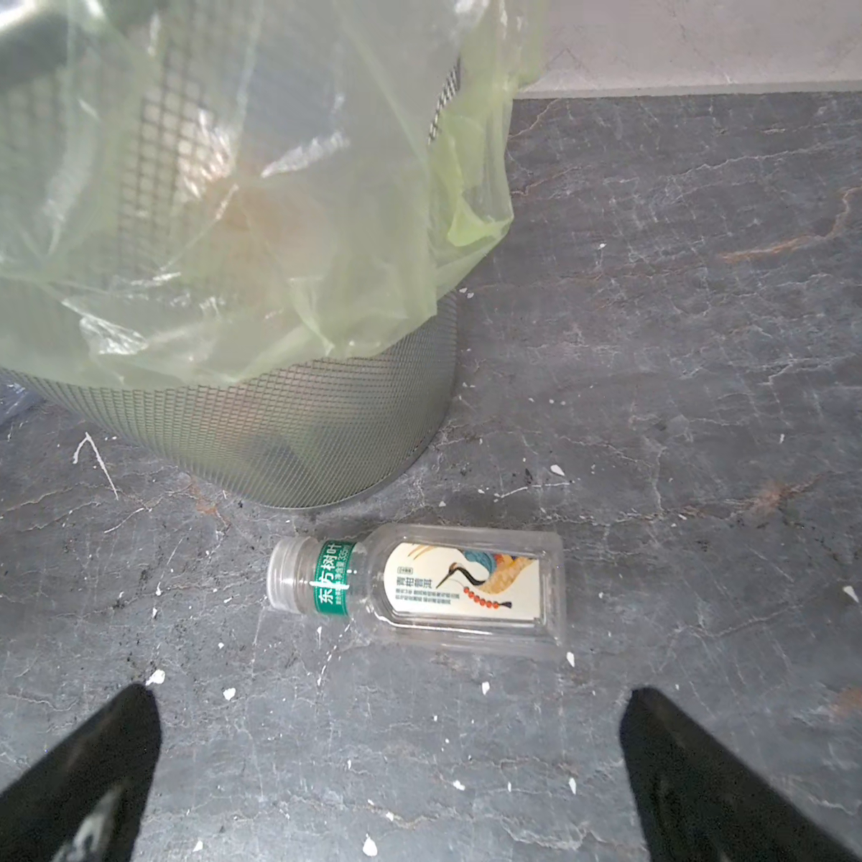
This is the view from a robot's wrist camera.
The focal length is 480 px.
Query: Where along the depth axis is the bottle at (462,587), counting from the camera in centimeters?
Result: 24.0cm
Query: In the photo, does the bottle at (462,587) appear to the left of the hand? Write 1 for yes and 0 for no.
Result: 0
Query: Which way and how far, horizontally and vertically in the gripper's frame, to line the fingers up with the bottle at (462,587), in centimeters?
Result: right: 3.7cm and down: 8.5cm
